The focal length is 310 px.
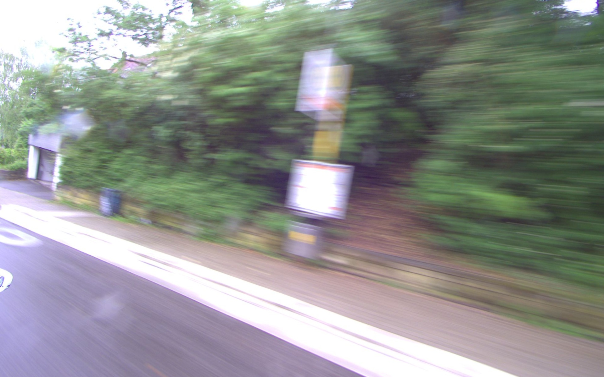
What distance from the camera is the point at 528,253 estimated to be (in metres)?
4.31

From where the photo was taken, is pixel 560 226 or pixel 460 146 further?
pixel 460 146

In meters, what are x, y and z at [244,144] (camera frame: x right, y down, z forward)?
(-1.52, -1.31, 8.00)

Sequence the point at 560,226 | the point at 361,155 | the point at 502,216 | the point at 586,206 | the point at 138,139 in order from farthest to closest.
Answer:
the point at 138,139 > the point at 361,155 > the point at 502,216 > the point at 560,226 > the point at 586,206

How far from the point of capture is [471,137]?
195 inches

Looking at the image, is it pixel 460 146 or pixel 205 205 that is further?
pixel 205 205

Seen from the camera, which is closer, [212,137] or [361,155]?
[361,155]

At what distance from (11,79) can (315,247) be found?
173 feet

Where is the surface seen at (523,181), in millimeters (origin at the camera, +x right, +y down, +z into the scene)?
(3076, -216, 4344)

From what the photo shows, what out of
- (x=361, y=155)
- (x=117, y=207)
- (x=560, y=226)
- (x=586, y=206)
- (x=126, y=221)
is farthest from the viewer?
(x=117, y=207)

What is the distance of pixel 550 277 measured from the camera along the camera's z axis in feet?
13.8

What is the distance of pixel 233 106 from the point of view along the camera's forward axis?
594cm

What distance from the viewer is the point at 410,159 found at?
826 centimetres

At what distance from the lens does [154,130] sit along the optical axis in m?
10.1

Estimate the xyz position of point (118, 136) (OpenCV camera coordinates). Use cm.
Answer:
(-605, -190, 1016)

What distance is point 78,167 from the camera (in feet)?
36.0

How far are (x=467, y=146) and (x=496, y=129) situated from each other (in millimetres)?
1200

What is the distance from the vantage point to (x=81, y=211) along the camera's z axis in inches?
367

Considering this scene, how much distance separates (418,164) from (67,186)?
11.9 meters

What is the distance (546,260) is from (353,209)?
343cm

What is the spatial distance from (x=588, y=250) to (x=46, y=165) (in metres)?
24.1

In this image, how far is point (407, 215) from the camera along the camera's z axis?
20.8ft

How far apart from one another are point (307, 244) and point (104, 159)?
26.0 ft
